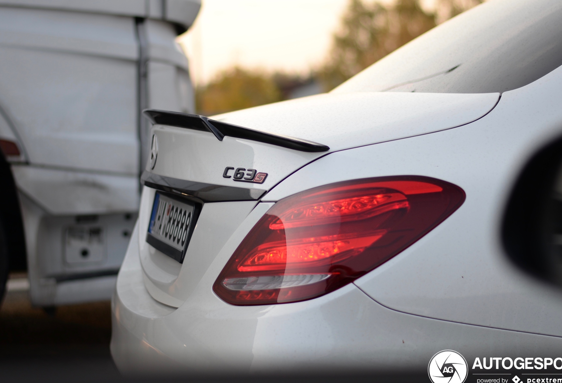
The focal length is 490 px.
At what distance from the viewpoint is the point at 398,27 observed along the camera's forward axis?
29.1 meters

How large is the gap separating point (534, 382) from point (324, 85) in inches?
1702

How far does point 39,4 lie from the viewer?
7.74 feet

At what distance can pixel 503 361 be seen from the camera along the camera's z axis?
3.41ft

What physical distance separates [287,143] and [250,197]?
0.50 ft

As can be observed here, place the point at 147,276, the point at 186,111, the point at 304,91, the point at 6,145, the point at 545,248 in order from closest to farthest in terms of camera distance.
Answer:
the point at 545,248 < the point at 147,276 < the point at 6,145 < the point at 186,111 < the point at 304,91

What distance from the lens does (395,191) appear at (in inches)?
42.1

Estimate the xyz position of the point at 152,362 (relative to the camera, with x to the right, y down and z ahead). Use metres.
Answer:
(-0.33, 0.44, 1.27)

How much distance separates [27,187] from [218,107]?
55130mm

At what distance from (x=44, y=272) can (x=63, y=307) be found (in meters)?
1.41

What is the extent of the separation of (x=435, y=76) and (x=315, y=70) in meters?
46.2

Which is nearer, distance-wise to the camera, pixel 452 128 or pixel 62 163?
pixel 452 128

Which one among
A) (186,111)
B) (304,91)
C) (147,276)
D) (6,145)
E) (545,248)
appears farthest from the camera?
(304,91)

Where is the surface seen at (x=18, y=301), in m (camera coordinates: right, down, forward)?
(-2.00, 0.84, 3.73)

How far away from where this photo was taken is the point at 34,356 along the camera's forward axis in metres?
2.67

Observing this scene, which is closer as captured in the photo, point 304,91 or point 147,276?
point 147,276

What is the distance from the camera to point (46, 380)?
107 cm

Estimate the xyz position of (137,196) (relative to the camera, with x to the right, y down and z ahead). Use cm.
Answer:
(-75, 2, 254)

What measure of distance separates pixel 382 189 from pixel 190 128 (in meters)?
0.60

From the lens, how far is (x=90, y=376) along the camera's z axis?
3.59 ft

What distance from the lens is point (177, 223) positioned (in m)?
1.48

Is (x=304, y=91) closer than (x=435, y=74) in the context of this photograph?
No

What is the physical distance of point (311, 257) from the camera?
108cm
